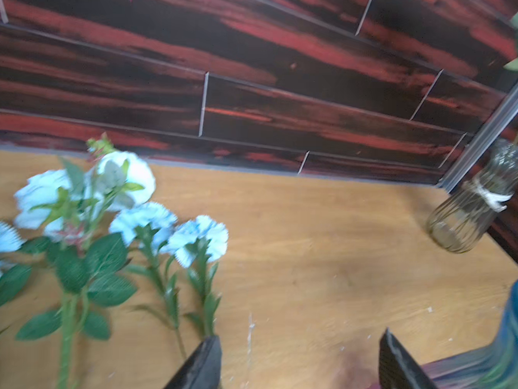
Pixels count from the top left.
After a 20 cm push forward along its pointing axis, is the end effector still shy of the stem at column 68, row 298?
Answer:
No
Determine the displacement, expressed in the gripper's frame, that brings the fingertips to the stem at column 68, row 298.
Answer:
It's 20.5 cm left, 9.2 cm down and 10.9 cm forward in the gripper's frame.
